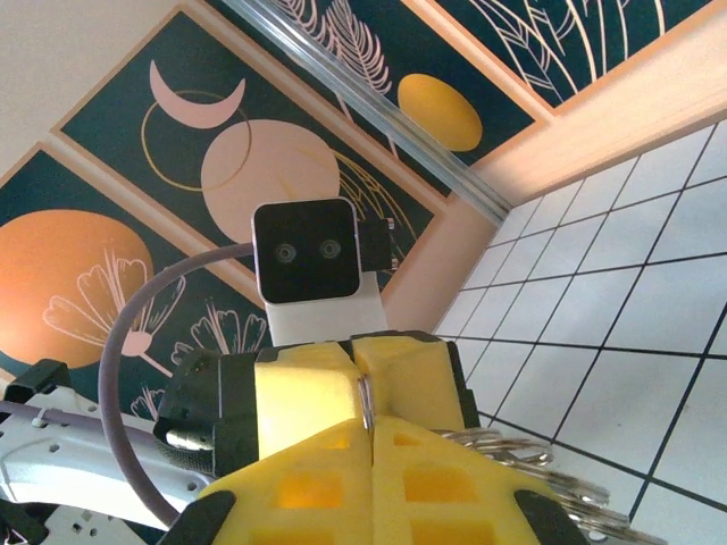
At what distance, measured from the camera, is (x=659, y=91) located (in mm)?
529

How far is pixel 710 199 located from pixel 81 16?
3.173 ft

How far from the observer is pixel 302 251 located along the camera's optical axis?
0.601 ft

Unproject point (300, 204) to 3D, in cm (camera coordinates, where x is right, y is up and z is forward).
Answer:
(-2.6, 3.0, 18.3)

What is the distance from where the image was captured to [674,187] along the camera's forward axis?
484 millimetres

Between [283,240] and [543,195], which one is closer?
[283,240]

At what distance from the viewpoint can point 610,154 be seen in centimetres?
65.0

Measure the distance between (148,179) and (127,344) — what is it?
28.3 cm

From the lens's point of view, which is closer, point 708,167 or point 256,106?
point 708,167

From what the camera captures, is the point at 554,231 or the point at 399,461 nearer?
the point at 399,461

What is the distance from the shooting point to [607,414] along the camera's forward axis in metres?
0.369

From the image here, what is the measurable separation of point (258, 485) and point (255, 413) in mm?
104

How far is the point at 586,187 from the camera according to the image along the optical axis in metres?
0.661

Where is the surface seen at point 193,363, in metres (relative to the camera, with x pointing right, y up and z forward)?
(-0.094, -0.048, 0.249)

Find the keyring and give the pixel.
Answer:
(366, 404)

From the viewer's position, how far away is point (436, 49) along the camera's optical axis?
684 mm

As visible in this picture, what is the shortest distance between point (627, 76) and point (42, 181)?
873 millimetres

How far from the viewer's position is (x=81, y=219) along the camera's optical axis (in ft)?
2.428
